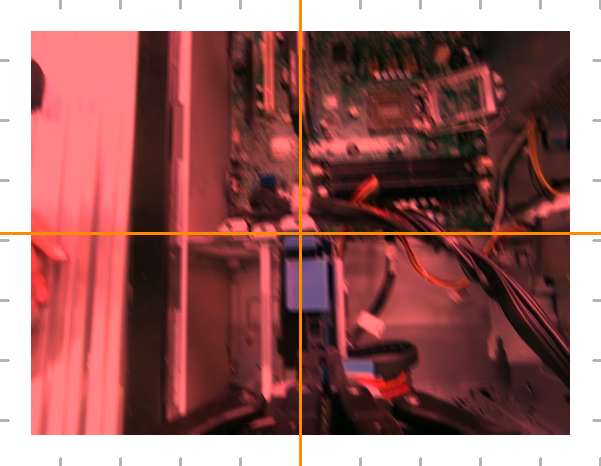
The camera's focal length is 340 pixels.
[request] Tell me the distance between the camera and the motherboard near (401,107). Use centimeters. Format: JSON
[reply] {"result_cm": 32.0}
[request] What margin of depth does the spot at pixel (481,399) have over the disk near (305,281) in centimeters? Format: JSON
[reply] {"result_cm": 10.2}
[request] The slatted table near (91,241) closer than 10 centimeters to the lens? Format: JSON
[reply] {"result": false}
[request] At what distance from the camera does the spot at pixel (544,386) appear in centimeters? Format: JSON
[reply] {"result_cm": 24.5}
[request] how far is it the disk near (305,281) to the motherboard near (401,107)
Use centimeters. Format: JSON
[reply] {"result_cm": 23.1}
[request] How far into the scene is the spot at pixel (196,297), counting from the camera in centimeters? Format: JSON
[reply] {"result_cm": 23.4}
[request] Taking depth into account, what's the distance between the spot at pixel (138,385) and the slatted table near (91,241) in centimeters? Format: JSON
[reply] {"result_cm": 25.4}
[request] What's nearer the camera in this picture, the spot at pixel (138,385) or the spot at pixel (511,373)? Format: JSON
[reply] {"result": "spot at pixel (138,385)"}
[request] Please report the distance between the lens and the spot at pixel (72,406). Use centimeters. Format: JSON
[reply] {"result_cm": 32.9}
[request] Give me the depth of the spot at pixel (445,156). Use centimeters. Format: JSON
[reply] {"result_cm": 30.7}
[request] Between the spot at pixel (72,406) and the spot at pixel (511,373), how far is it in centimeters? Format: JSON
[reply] {"result_cm": 41.6}
